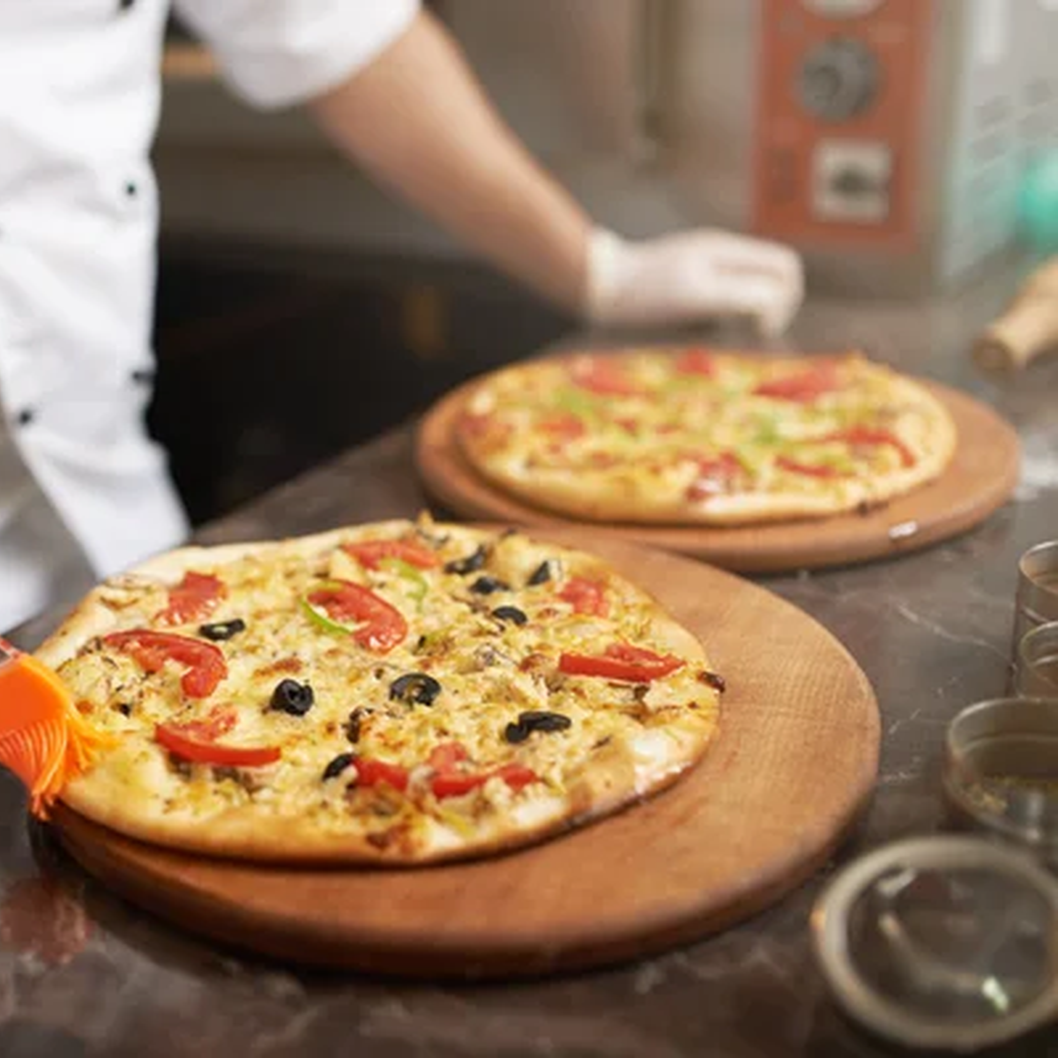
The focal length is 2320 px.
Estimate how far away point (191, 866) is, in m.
0.92
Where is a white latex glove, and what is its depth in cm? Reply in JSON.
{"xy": [691, 281], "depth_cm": 155.2}
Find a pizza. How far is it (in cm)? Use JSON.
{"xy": [376, 694], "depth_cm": 103.1}
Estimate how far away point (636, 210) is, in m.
1.82
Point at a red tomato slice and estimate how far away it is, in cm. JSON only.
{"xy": [620, 665], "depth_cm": 102.5}
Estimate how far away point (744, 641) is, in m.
1.07
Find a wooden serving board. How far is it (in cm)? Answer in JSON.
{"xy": [596, 866], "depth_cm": 91.1}
